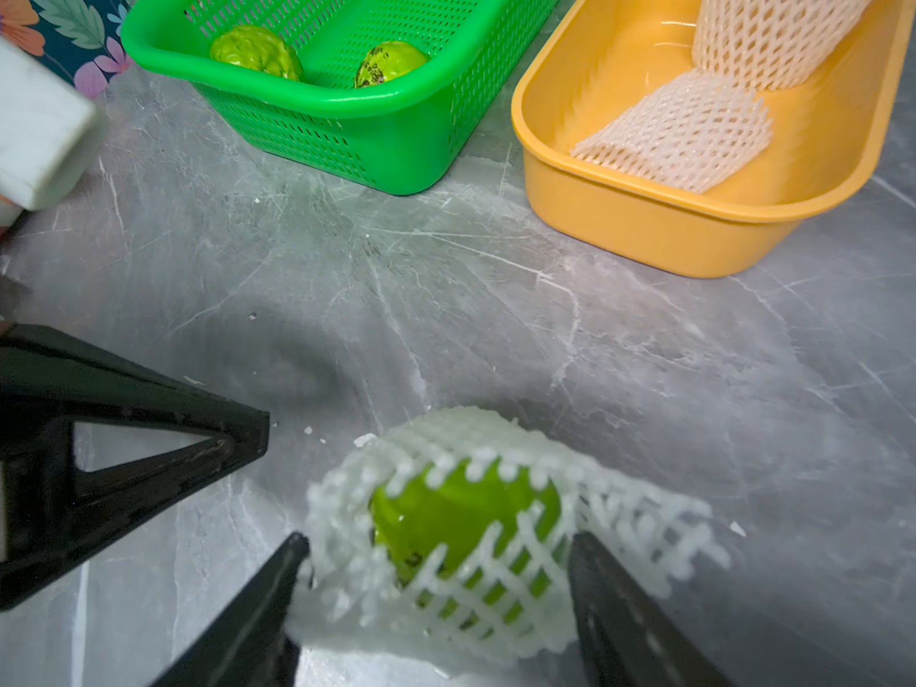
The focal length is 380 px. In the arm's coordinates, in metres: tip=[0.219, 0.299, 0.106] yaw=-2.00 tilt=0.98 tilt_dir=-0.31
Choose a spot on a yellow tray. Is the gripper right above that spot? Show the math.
Yellow tray: at (615, 51)
Going straight down, the gripper lands at: (469, 559)
Error right in the image ≈ 0.131 m
Error up in the image ≈ 0.327 m
Image right, in the arm's axes = (cos(yaw), sin(yaw)) = (cos(-2.00), sin(-2.00)) = (-0.416, -0.909)
Image up, in the arm's axes = (-sin(yaw), cos(yaw)) = (0.909, -0.416)
Move = error right × image right + error up × image up = 0.131 × (-0.416, -0.909) + 0.327 × (0.909, -0.416) = (0.243, -0.255) m
New position = tip + move = (0.219, 0.299) + (0.243, -0.255) = (0.462, 0.044) m
Distance to move = √(0.243² + (-0.255)²) = 0.352 m
Lined up (within 0.02 m)? 0.352 ≥ 0.02, so no
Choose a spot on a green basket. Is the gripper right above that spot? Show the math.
Green basket: at (386, 134)
Going straight down, the gripper lands at: (469, 559)
Error right in the image ≈ -0.031 m
Error up in the image ≈ 0.198 m
Image right, in the arm's axes = (cos(yaw), sin(yaw)) = (cos(-2.00), sin(-2.00)) = (-0.416, -0.909)
Image up, in the arm's axes = (-sin(yaw), cos(yaw)) = (0.909, -0.416)
Move = error right × image right + error up × image up = -0.031 × (-0.416, -0.909) + 0.198 × (0.909, -0.416) = (0.193, -0.054) m
New position = tip + move = (0.219, 0.299) + (0.193, -0.054) = (0.412, 0.245) m
Distance to move = √(0.193² + (-0.054)²) = 0.200 m
Lined up (within 0.02 m)? 0.200 ≥ 0.02, so no
